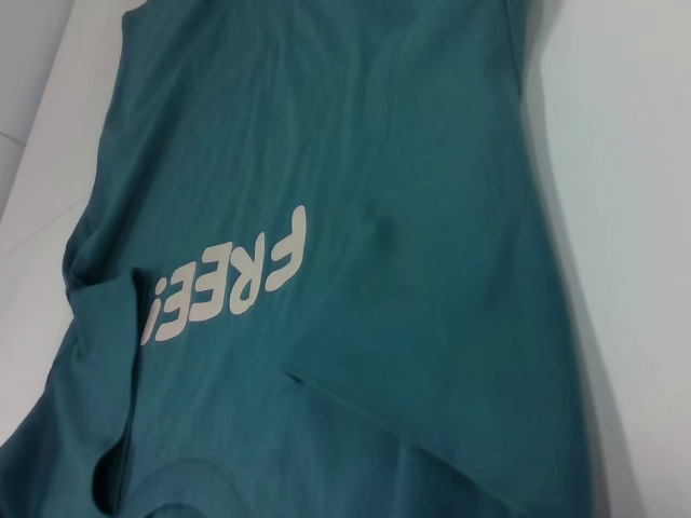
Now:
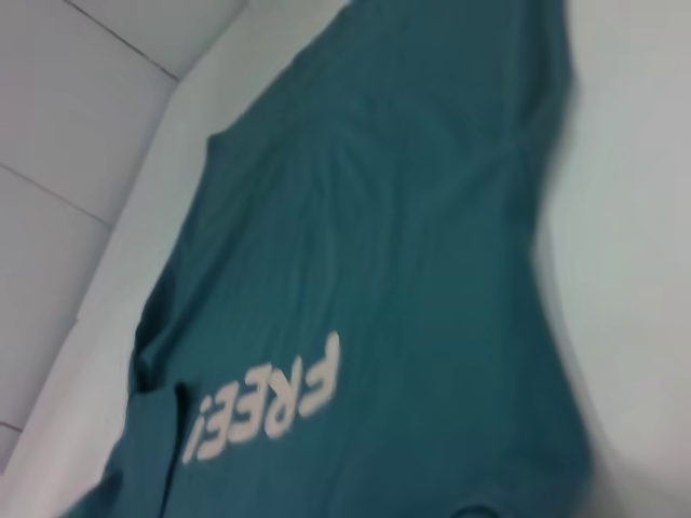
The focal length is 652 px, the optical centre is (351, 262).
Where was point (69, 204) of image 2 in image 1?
out of view
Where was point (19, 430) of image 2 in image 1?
out of view
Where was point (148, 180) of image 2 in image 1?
[57, 88]
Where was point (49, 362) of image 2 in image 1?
out of view
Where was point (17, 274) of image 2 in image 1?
out of view
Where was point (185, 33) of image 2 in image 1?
out of view
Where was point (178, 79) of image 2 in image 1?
out of view
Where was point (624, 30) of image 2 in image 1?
out of view
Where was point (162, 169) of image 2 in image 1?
[73, 77]
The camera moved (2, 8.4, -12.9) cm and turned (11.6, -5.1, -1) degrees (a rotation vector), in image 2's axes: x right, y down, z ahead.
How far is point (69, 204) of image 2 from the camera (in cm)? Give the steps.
In image 1: out of view, so can't triangulate
Estimated depth: about 114.6 cm
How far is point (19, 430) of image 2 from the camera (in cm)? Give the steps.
In image 1: out of view, so can't triangulate
Estimated depth: about 98.0 cm
